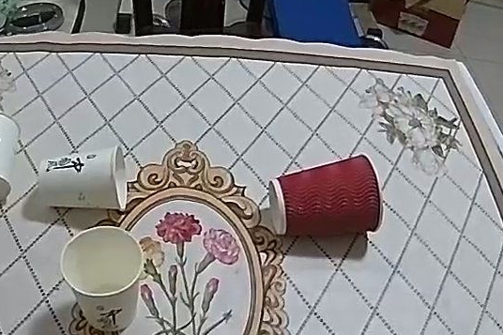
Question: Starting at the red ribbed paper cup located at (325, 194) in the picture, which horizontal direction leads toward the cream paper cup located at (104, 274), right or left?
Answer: Left.

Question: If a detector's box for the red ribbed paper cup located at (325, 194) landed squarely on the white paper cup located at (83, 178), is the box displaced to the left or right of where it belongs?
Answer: Left.

